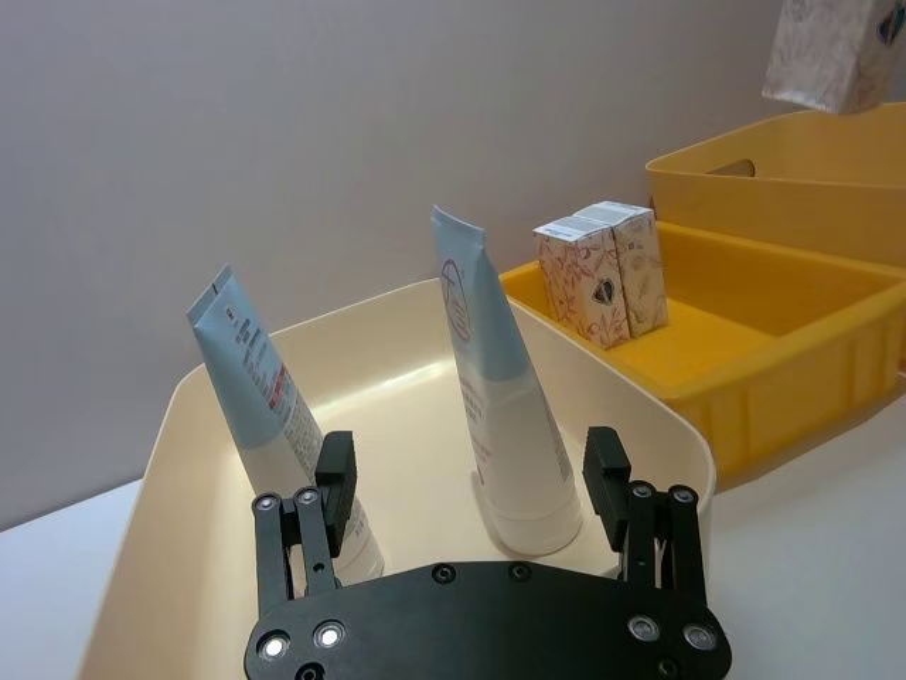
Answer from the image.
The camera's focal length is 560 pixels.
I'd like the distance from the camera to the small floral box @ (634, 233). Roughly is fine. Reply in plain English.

The camera sees the small floral box @ (634, 233) at a depth of 419 millimeters.

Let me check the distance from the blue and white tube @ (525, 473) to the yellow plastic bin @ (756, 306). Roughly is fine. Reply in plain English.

In the real scene, the blue and white tube @ (525, 473) and the yellow plastic bin @ (756, 306) are separated by 261 millimeters, point to point.

